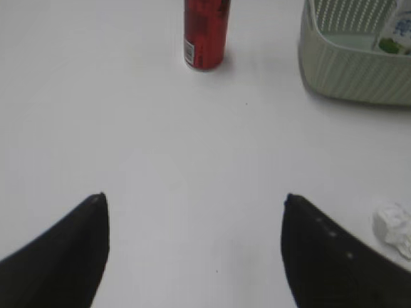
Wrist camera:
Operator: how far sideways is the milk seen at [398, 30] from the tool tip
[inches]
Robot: Right 10.3 in.
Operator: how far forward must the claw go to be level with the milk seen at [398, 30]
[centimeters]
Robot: 36.2 cm.
